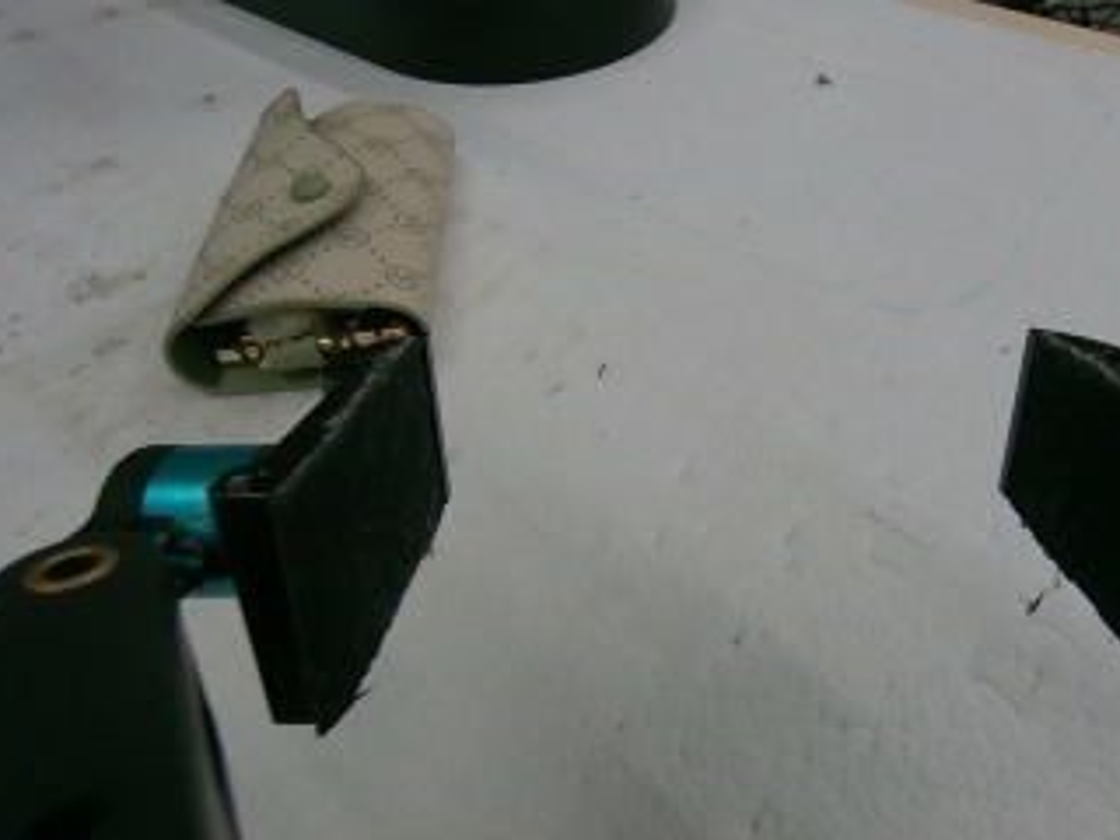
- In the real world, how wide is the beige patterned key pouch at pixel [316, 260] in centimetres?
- 5.7 cm
